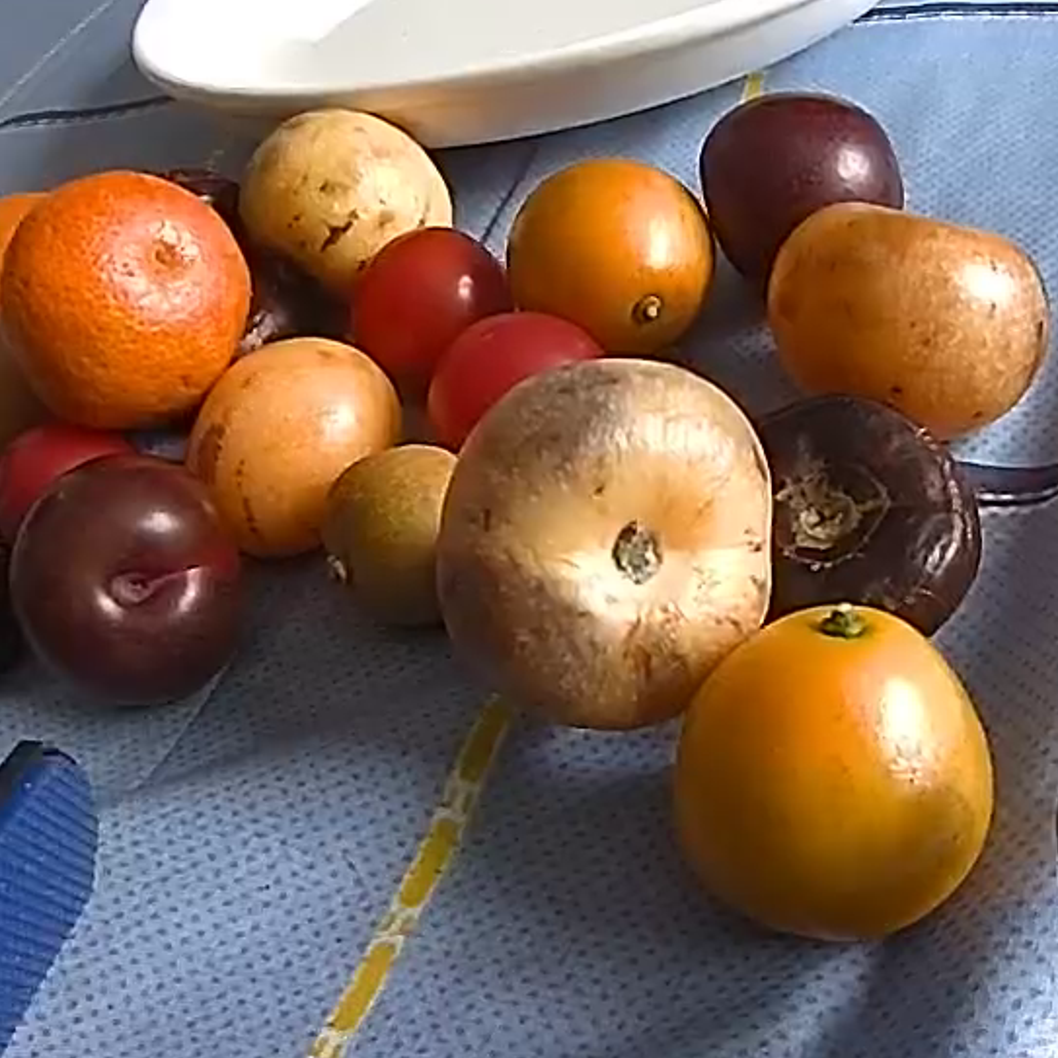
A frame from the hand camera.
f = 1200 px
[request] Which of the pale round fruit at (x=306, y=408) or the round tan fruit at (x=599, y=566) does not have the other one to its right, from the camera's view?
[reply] the round tan fruit
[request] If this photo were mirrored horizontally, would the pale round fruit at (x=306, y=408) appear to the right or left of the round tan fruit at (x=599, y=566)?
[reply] right
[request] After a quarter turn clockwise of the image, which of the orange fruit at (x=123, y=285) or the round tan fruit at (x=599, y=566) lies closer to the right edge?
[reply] the orange fruit
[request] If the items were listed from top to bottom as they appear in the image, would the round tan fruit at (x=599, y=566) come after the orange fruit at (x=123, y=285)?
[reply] yes
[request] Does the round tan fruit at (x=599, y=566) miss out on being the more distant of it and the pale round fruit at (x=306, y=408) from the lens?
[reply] yes
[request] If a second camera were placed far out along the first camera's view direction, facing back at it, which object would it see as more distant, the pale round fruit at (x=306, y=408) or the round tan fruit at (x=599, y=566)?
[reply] the round tan fruit
